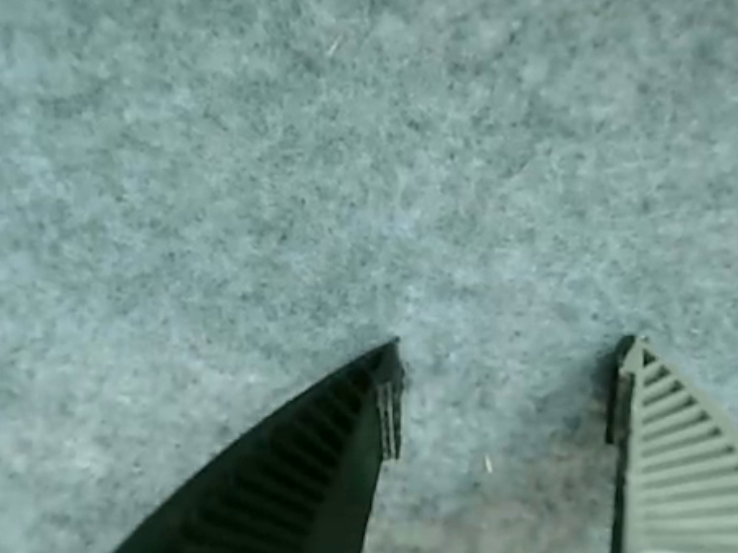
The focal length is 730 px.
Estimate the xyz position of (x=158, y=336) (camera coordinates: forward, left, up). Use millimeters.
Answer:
(136, 38, -11)

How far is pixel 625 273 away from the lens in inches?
5.12

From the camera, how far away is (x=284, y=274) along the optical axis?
132 millimetres

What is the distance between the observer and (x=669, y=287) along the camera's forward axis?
5.13 inches

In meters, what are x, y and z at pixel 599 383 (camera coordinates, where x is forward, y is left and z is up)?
(0.136, -0.043, -0.020)

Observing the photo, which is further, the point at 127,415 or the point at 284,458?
the point at 127,415

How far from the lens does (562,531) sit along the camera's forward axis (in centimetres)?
14.5

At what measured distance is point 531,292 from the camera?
0.132m

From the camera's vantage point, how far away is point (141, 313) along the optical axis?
13.4cm

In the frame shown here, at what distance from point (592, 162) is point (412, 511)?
7.5 cm

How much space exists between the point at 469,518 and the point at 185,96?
95 mm

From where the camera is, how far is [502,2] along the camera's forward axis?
11.8cm

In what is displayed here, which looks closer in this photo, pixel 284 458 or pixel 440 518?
pixel 284 458

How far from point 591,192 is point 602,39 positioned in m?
0.026

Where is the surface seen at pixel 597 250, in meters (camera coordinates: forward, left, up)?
(0.129, -0.041, 0.005)

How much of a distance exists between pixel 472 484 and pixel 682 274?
0.056 metres

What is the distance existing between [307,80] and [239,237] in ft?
0.098

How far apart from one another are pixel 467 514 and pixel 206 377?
0.057m

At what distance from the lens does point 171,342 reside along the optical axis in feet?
0.446

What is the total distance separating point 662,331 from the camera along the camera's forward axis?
132 millimetres
